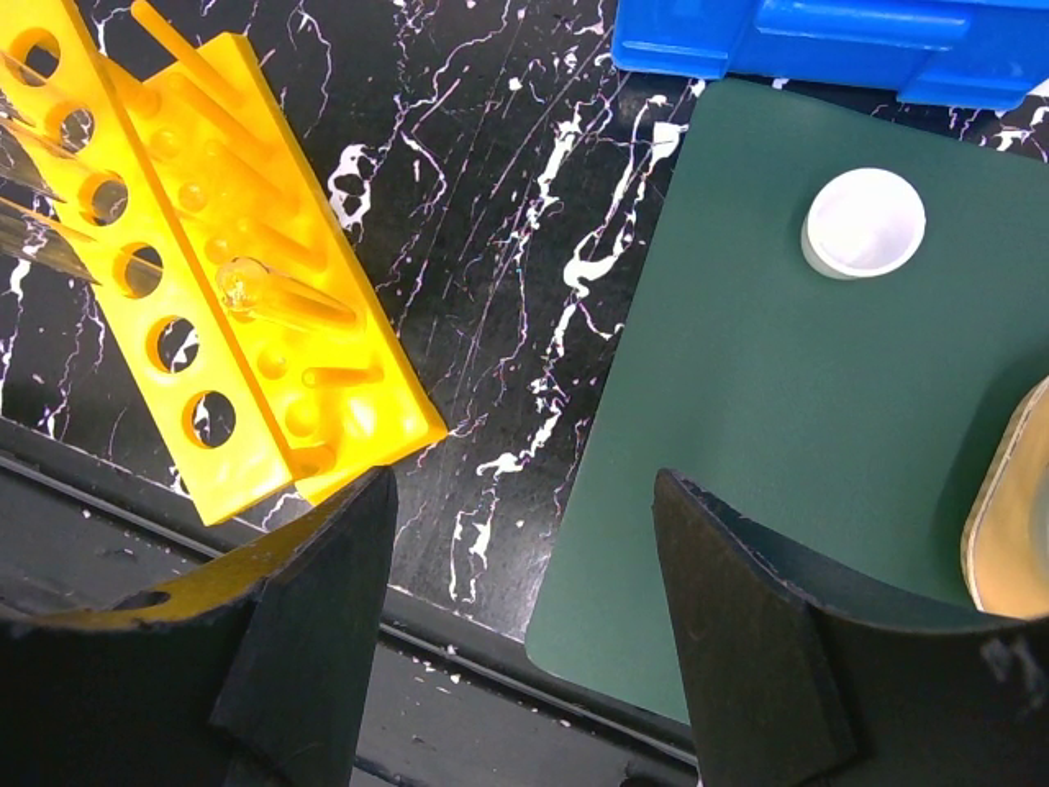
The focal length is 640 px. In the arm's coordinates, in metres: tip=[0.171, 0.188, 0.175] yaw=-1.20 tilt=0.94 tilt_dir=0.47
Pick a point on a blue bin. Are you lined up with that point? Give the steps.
Blue bin: at (820, 41)
Spot straight below the gripper: (574, 463)
Offset right in the image ≈ 0.108 m
Offset up in the image ≈ 0.174 m
Image right, in the arm's axes = (cos(yaw), sin(yaw)) = (cos(-1.20), sin(-1.20)) = (0.362, -0.932)
Image up, in the arm's axes = (-sin(yaw), cos(yaw)) = (0.932, 0.362)
Move = offset right · image right + offset up · image up = 0.108 · (0.362, -0.932) + 0.174 · (0.932, 0.362) = (0.201, -0.038) m
New position = tip + move = (0.171, 0.188) + (0.201, -0.038) = (0.372, 0.150) m
Distance to move = √(0.201² + (-0.038)²) = 0.205 m
Lined up (within 0.02 m)? 0.205 ≥ 0.02, so no
